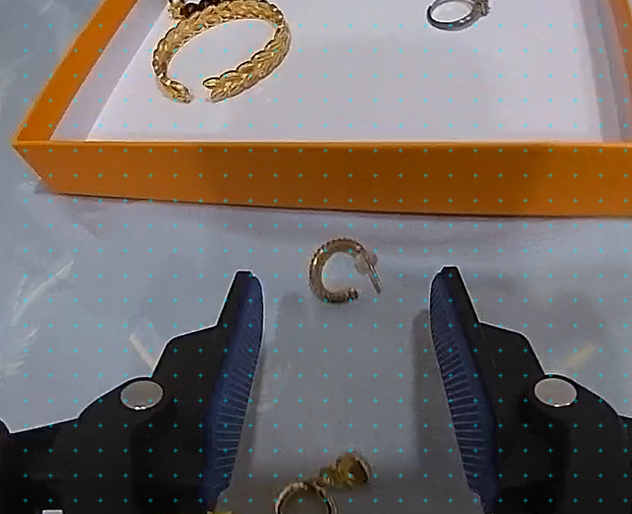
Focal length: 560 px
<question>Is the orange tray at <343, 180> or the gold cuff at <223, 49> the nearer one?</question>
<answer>the orange tray</answer>
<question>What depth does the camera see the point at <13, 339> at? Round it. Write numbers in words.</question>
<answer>eighteen centimetres</answer>
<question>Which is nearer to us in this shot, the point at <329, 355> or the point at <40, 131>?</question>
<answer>the point at <329, 355></answer>
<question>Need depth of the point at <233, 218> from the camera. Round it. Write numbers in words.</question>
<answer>eighteen centimetres</answer>
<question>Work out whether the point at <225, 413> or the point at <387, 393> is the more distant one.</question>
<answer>the point at <387, 393></answer>
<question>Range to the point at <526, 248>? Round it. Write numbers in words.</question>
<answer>fourteen centimetres</answer>
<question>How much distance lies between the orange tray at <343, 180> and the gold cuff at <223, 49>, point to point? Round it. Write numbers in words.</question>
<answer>eleven centimetres</answer>
